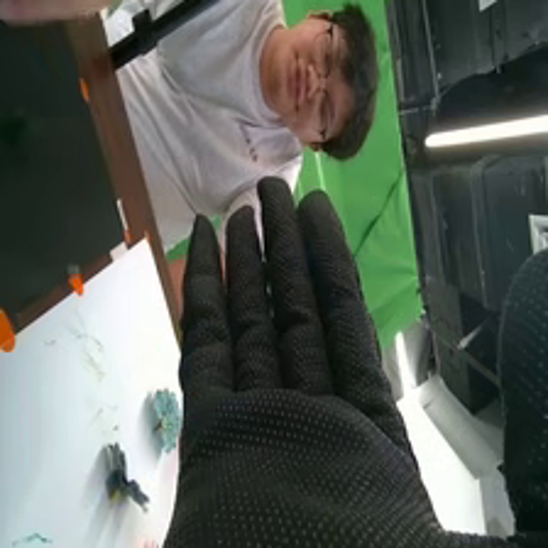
Let me know the depth of the point at (x=524, y=155). (in feet) 5.4 ft.
Which one's further back, the point at (x=439, y=77) or the teal flower @ (x=167, y=419)? The point at (x=439, y=77).
From the camera, how far is the point at (x=458, y=287)? (in feet) 7.4 ft.
Okay, how far behind the point at (x=458, y=89) does the point at (x=395, y=353) sit? (in feet) 3.3 ft.
Please tell me the depth of the point at (x=59, y=103) as seen from the camera. (in feet) 0.9 ft.
Does the point at (x=321, y=40) sit beyond the 0.9 ft mark from the camera? Yes or no? Yes.
